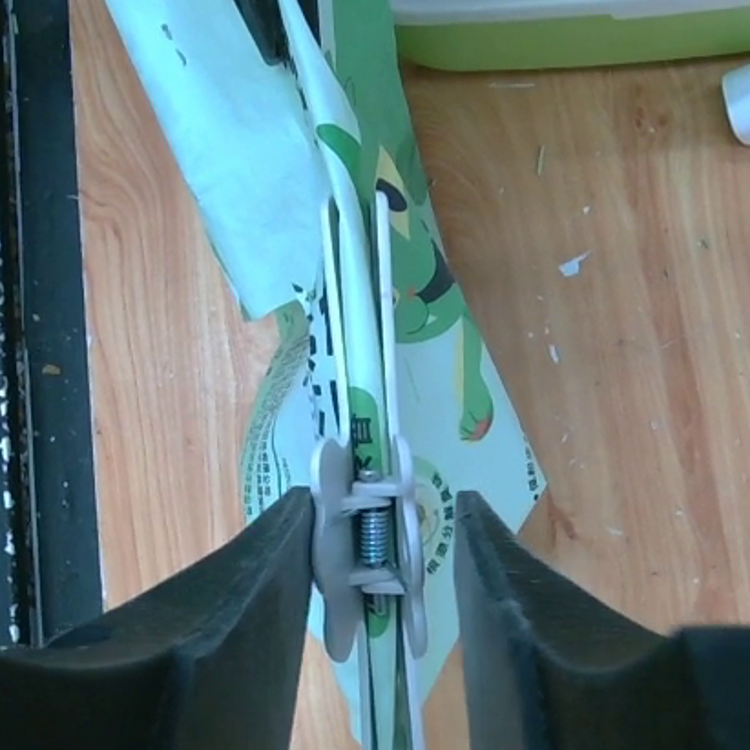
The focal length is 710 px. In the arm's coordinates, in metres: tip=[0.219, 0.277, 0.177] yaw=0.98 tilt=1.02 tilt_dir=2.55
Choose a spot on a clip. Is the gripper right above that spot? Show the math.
Clip: at (369, 539)
Spot straight below the gripper: (383, 508)
Error right in the image ≈ -0.003 m
Error up in the image ≈ -0.007 m
Image right, in the arm's axes = (cos(yaw), sin(yaw)) = (cos(0.98), sin(0.98)) = (0.557, 0.830)
Image up, in the arm's axes = (-sin(yaw), cos(yaw)) = (-0.830, 0.557)
Move = error right × image right + error up × image up = -0.003 × (0.557, 0.830) + (-0.007) × (-0.830, 0.557) = (0.004, -0.006) m
New position = tip + move = (0.219, 0.277) + (0.004, -0.006) = (0.223, 0.271) m
Length of the move = √(0.004² + (-0.006)²) = 0.007 m
Lined up (within 0.02 m)? 0.007 < 0.02, so yes
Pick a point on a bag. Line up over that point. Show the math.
Bag: at (438, 347)
Spot straight below the gripper: (383, 508)
Error right in the image ≈ 0.014 m
Error up in the image ≈ 0.043 m
Image right, in the arm's axes = (cos(yaw), sin(yaw)) = (cos(0.98), sin(0.98)) = (0.557, 0.830)
Image up, in the arm's axes = (-sin(yaw), cos(yaw)) = (-0.830, 0.557)
Move = error right × image right + error up × image up = 0.014 × (0.557, 0.830) + 0.043 × (-0.830, 0.557) = (-0.028, 0.036) m
New position = tip + move = (0.219, 0.277) + (-0.028, 0.036) = (0.191, 0.313) m
Length of the move = √((-0.028)² + 0.036²) = 0.046 m
Lined up before the move (within 0.02 m)? 0.046 ≥ 0.02, so no
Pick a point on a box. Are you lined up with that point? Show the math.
Box: at (657, 28)
Spot straight below the gripper: (383, 508)
Error right in the image ≈ 0.106 m
Error up in the image ≈ 0.195 m
Image right, in the arm's axes = (cos(yaw), sin(yaw)) = (cos(0.98), sin(0.98)) = (0.557, 0.830)
Image up, in the arm's axes = (-sin(yaw), cos(yaw)) = (-0.830, 0.557)
Move = error right × image right + error up × image up = 0.106 × (0.557, 0.830) + 0.195 × (-0.830, 0.557) = (-0.103, 0.197) m
New position = tip + move = (0.219, 0.277) + (-0.103, 0.197) = (0.116, 0.474) m
Length of the move = √((-0.103)² + 0.197²) = 0.222 m
Lined up (within 0.02 m)? 0.222 ≥ 0.02, so no
